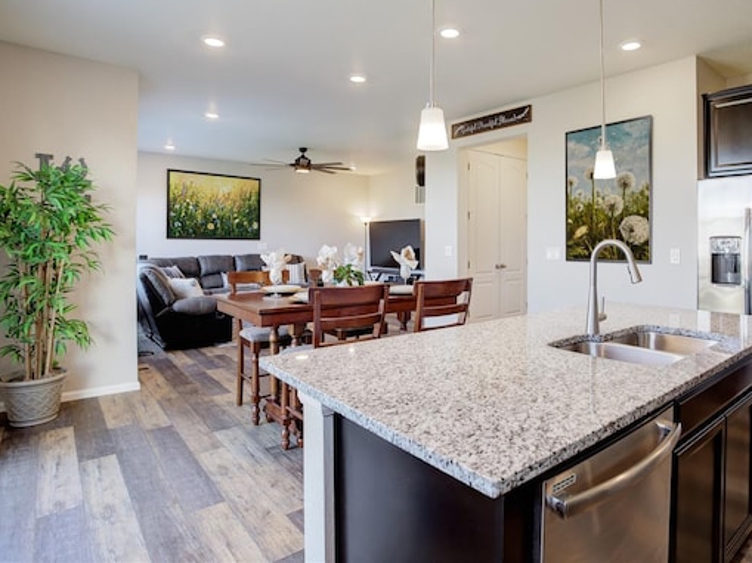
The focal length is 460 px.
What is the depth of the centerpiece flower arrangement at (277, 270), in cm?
340.9
